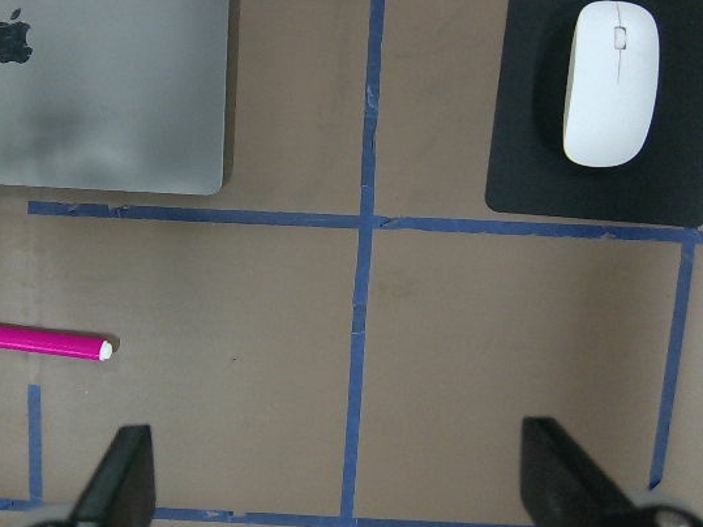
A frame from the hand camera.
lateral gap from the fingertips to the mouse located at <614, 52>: Right: 20.4 centimeters.
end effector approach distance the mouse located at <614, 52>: 26.0 centimeters.
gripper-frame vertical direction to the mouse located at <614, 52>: Up.
